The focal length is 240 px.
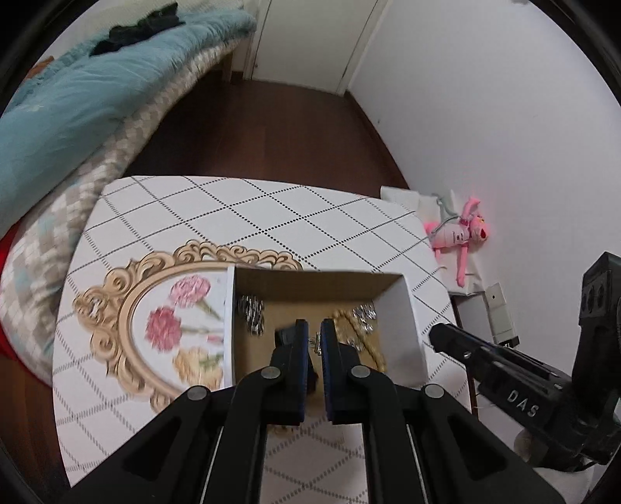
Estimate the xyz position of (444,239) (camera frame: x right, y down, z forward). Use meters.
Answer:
(0.468, -0.086, 0.746)

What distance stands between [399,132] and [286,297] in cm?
133.6

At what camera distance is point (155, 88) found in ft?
1.177

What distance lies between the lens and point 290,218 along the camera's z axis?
328mm

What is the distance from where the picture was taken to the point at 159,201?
279 millimetres

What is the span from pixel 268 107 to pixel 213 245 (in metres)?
1.496

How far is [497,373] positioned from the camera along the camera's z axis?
8.9 centimetres

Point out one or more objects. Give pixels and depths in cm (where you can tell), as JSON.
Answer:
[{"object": "ornate gold-framed flower tray", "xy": [171, 322], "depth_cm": 21.6}, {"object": "open cardboard box", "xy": [404, 310], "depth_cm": 23.9}, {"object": "gold bead chain", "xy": [365, 341]}, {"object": "teal blanket", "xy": [78, 101]}, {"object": "table", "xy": [272, 217], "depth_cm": 32.0}]

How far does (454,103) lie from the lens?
29.27 inches

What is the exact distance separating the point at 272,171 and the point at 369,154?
0.695m

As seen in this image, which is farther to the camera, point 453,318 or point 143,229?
point 453,318

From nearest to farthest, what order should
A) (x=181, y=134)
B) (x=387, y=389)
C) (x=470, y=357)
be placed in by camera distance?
(x=387, y=389)
(x=470, y=357)
(x=181, y=134)

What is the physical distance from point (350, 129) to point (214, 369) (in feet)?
5.489

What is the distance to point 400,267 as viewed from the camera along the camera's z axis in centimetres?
34.5

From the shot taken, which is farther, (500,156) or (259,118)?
(259,118)

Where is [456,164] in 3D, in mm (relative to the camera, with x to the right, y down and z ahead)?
(608, -416, 810)

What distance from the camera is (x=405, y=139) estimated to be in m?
1.130

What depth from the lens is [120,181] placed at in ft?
0.896
